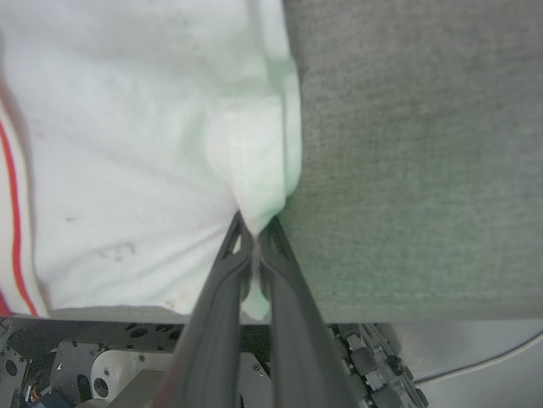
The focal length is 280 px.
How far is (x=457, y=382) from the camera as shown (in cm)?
38.9

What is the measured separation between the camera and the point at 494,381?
1.242ft

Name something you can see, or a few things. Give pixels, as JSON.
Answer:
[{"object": "white sleeve", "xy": [116, 141]}]

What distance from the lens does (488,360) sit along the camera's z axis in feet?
1.213

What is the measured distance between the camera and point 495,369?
369 mm
